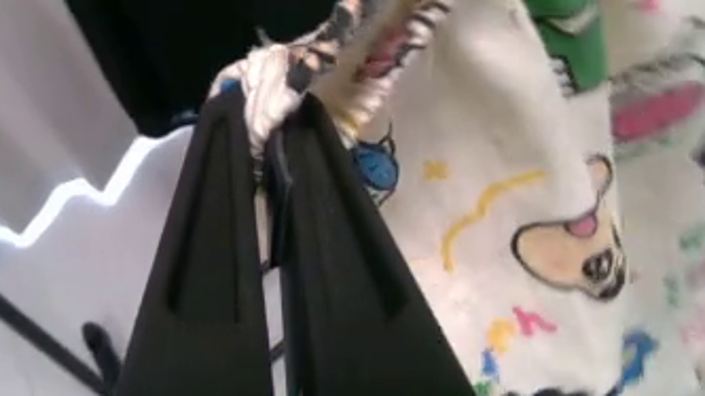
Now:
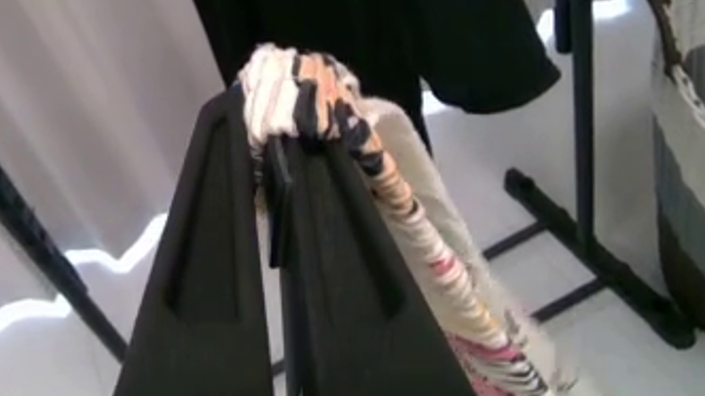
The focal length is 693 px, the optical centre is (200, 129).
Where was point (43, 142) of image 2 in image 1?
out of view
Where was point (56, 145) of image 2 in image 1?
out of view
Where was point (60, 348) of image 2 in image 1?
out of view
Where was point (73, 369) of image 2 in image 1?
out of view
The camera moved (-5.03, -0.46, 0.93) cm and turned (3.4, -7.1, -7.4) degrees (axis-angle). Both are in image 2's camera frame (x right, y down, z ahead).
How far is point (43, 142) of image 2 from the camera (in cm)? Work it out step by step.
Same point in image 1: out of view, so can't triangulate
Estimated depth ≈ 125.5 cm
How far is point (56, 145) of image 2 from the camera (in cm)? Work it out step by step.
Same point in image 1: out of view, so can't triangulate
Estimated depth ≈ 126.4 cm
